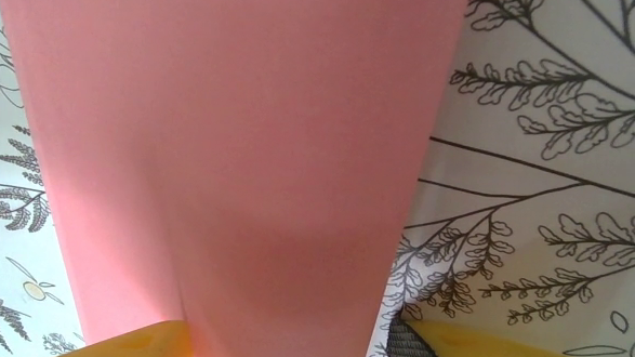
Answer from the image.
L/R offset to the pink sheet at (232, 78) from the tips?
1.1 cm left
